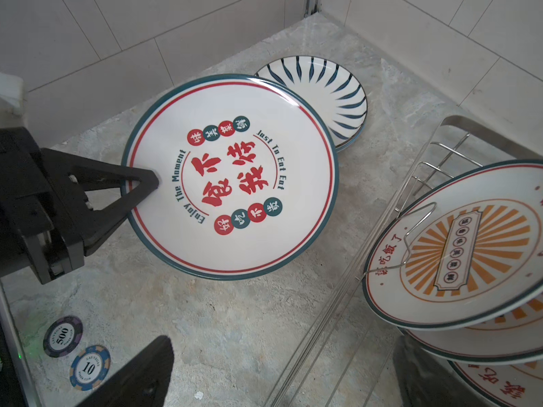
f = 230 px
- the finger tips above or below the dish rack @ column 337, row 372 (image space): Above.
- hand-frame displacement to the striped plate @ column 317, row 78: Right: 3.1 inches, up: 4.5 inches, forward: 16.3 inches.
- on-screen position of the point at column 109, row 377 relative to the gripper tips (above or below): Below.
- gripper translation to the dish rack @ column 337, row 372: Right: 2.8 inches, down: 6.8 inches, forward: 3.8 inches.
